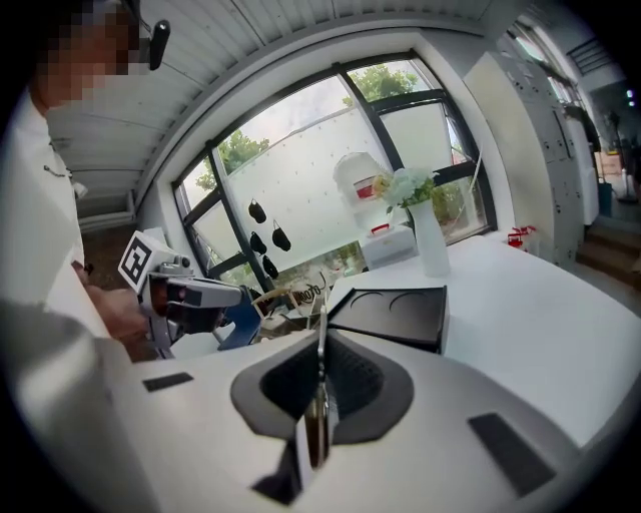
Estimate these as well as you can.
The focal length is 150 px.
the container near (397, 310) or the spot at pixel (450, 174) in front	the container near (397, 310)
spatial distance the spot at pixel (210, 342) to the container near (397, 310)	2.27 meters
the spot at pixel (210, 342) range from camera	1.50 meters
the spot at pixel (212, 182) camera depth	1.53 meters
